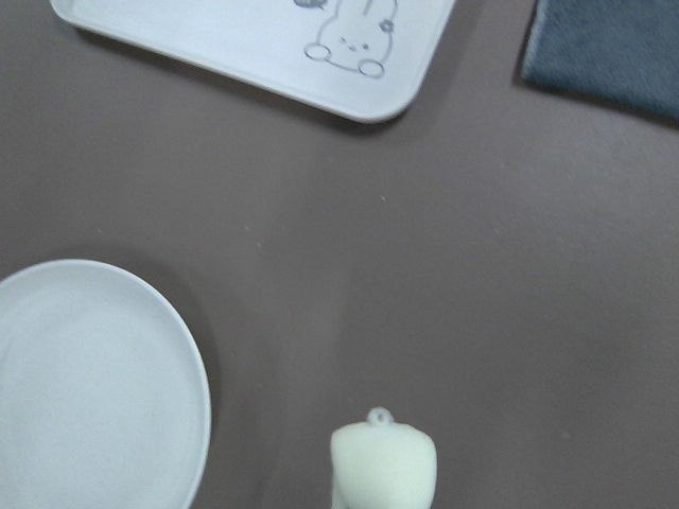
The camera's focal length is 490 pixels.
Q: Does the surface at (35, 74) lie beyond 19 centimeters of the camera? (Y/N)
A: Y.
